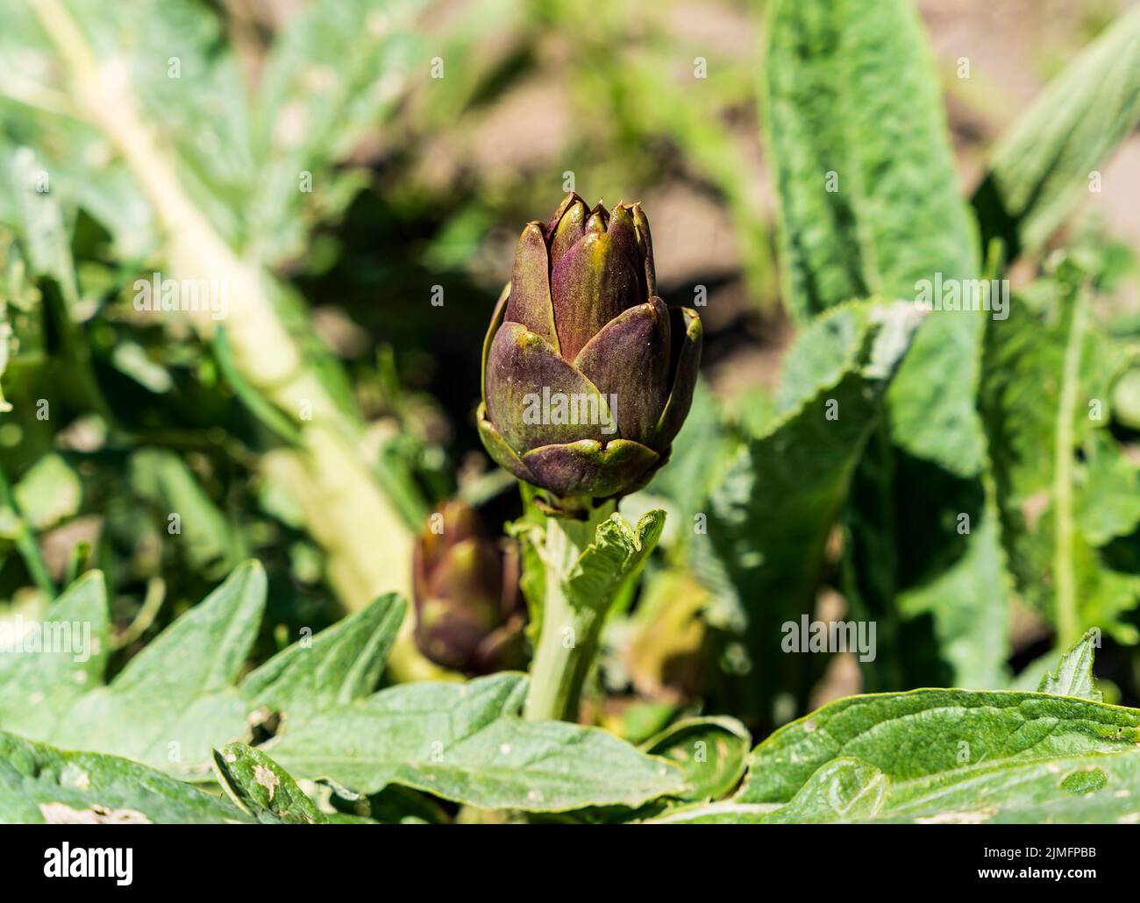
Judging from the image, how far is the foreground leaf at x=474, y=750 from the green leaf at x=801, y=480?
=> 13.9 cm.
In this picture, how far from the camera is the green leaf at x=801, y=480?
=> 55.2 cm.
